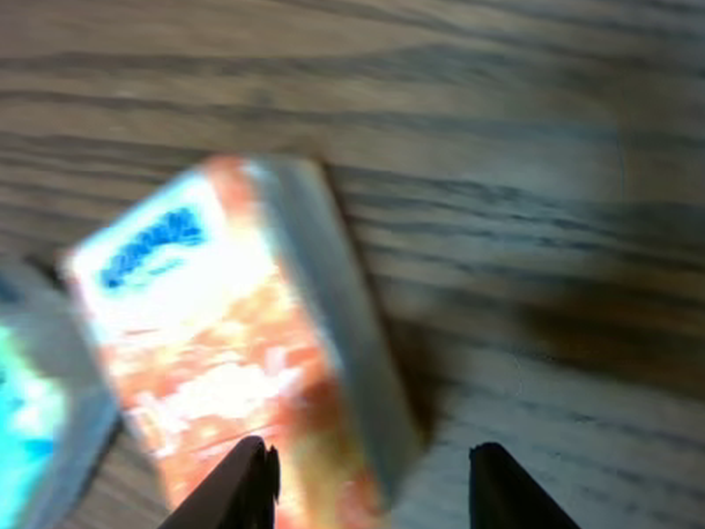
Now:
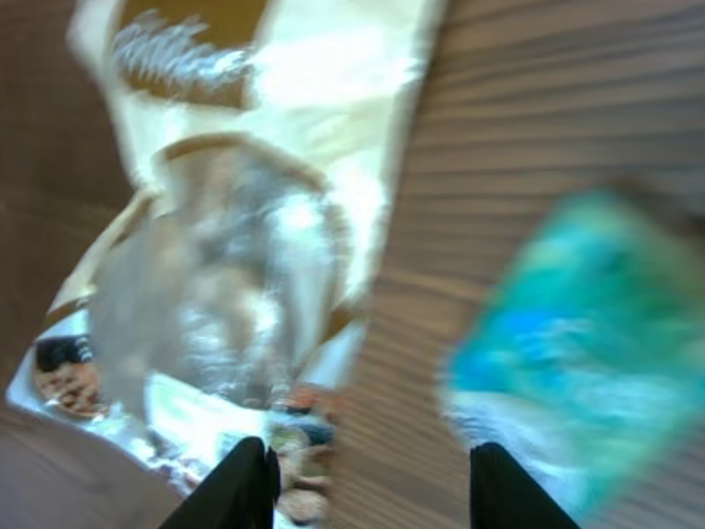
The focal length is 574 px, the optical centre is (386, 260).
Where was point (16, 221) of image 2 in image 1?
out of view
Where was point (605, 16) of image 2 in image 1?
[7, 126]
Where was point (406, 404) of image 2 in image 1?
out of view
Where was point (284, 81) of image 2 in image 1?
out of view
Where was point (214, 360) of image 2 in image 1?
out of view
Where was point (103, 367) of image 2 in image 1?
out of view
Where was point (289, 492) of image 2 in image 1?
out of view
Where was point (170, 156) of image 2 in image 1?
out of view
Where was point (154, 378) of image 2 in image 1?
out of view
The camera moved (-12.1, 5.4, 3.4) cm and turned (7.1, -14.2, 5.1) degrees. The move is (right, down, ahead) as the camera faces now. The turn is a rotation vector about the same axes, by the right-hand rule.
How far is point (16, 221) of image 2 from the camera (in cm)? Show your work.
In image 1: out of view, so can't triangulate
Depth ≈ 34.8 cm
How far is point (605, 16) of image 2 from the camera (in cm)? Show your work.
In image 1: (7, 126)
Lens distortion: small
Without the rotation = (7, 126) rotated by (-7.1, 14.2, -5.1) degrees = (184, 234)
Disparity in x = 184 − 605 = -421 px
Pixels from centre = 184 − 386 = -202 px
Depth = (focal length × move right − pixels from centre × move ahead) / disparity = (574 × (-12.1) − (-202) × 3.4) / (-421) = (-6945.4 − (-686.8)) / (-421) = -6258.6 / (-421) = 14.9 cm
